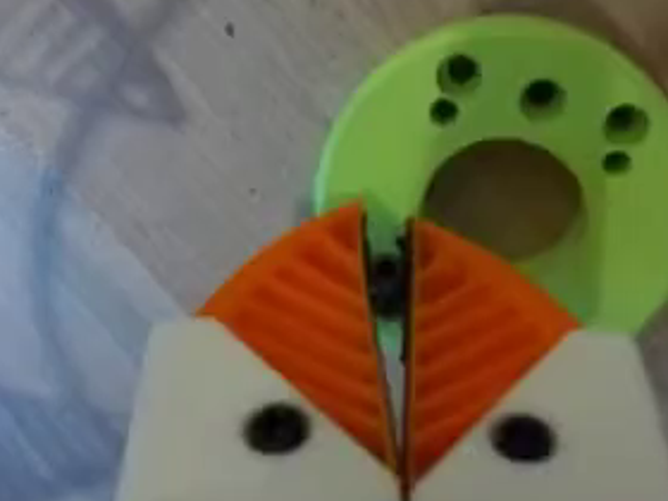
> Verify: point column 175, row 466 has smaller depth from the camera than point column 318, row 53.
yes
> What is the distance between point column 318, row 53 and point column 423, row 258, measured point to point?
6.2 cm
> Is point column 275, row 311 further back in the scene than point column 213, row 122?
no
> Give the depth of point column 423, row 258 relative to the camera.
18.2 cm
